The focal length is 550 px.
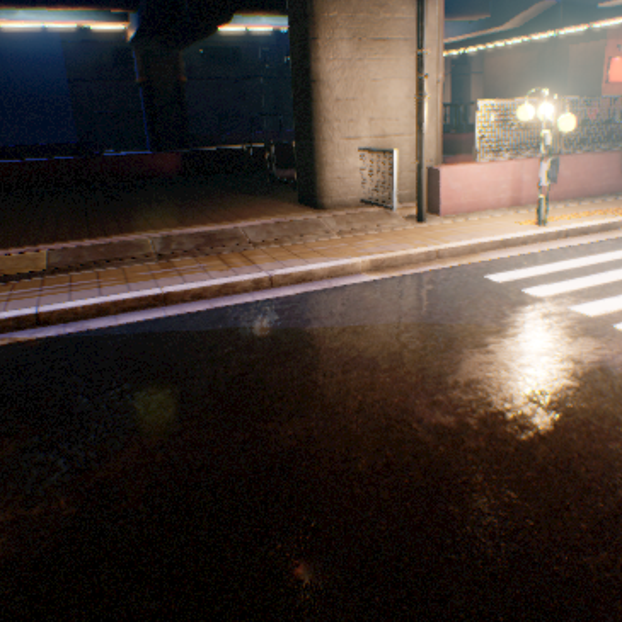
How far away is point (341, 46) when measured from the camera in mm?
10724

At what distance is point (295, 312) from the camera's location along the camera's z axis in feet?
22.5

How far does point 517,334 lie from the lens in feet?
19.2

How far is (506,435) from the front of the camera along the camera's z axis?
13.5ft

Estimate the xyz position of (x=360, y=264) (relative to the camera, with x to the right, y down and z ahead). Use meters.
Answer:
(0.76, -0.72, 8.24)

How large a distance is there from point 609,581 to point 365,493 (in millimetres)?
1411

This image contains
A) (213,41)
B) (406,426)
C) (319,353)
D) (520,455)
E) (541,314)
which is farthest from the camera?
(213,41)

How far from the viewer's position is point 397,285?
25.2 ft

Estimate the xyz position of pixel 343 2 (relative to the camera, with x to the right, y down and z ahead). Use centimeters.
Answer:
(65, -614, 1047)

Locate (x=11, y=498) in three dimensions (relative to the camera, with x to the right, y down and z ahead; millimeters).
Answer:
(-1994, 1238, 3768)

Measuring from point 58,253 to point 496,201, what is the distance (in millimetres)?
8591

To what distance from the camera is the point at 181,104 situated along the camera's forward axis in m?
38.5

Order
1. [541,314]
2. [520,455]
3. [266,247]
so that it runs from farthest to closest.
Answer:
[266,247] > [541,314] > [520,455]

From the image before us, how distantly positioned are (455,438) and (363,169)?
8.45m

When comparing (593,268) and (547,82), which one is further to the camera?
(547,82)

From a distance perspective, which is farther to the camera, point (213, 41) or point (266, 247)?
point (213, 41)

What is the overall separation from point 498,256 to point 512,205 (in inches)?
136

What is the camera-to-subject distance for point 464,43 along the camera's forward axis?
39.1 m

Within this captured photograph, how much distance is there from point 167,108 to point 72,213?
28167mm

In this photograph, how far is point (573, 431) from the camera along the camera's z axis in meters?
4.10

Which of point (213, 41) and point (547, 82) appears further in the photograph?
point (213, 41)

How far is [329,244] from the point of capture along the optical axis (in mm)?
9355

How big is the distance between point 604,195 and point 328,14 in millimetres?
7587
